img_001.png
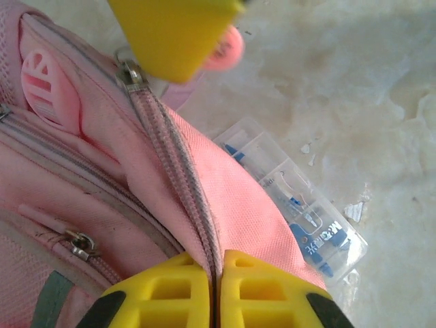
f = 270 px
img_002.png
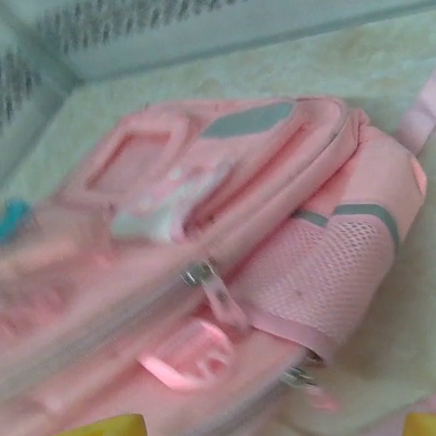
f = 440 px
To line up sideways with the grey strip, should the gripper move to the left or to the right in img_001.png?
left
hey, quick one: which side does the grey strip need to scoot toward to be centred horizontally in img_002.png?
left
